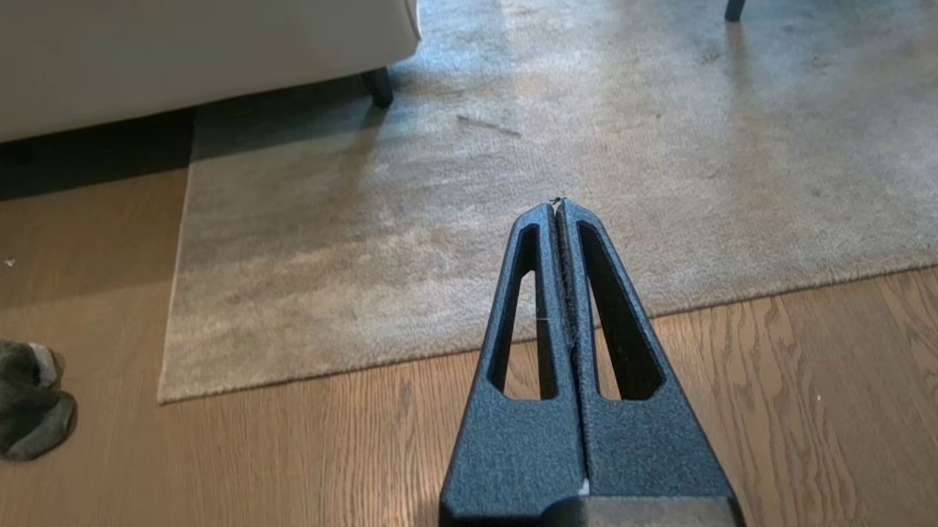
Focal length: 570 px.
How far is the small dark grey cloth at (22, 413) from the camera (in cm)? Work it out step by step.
Physical size ~ 15.4 cm
Opposite edges: (13, 461), (37, 344)
Size in the image = sqrt((37 - 13)**2 + (461 - 344)**2) = 119 px
Distance from the camera = focal length * physical size / size in the image = 570 * 15.4 / 119 = 73.8 cm
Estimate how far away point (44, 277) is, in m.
0.887
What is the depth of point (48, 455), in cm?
75.9
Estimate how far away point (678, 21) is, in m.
0.982
